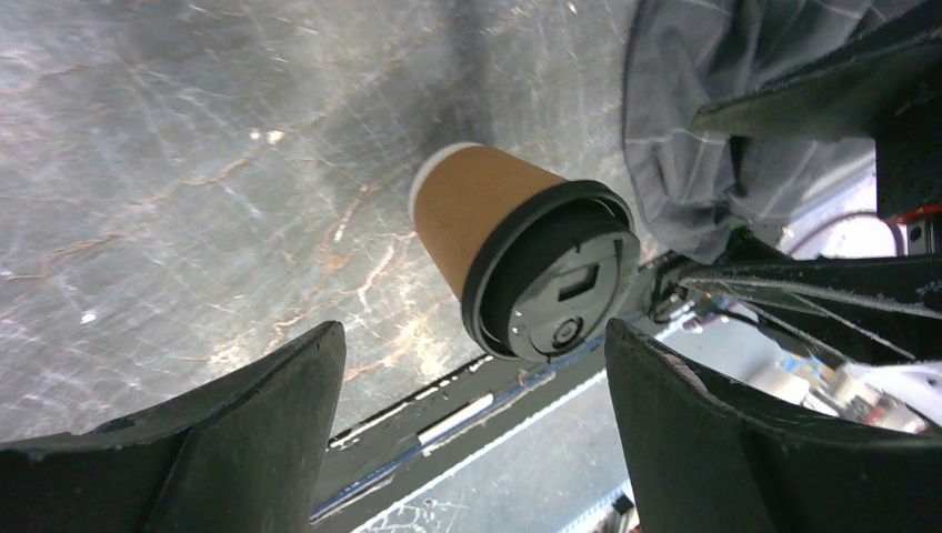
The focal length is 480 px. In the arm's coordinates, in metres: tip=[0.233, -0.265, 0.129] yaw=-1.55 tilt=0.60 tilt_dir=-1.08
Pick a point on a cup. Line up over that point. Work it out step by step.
Cup: pixel (490, 228)
Spot straight below the gripper: (344, 183)
Offset right in the picture ≈ 0.034 m
Offset up in the picture ≈ 0.003 m
Picture right, in the arm's axes = (cos(yaw), sin(yaw)) = (cos(-1.55), sin(-1.55)) = (0.021, -1.000)
Picture up, in the arm's axes = (-sin(yaw), cos(yaw)) = (1.000, 0.021)
Move = offset right * picture right + offset up * picture up = 0.034 * (0.021, -1.000) + 0.003 * (1.000, 0.021) = (0.004, -0.034) m
Goal = tip + move = (0.233, -0.265) + (0.004, -0.034) = (0.237, -0.299) m
Distance to move = sqrt(0.004^2 + (-0.034)^2) = 0.034 m
Lined up before moving (within 0.02 m)? 0.034 >= 0.02, so no
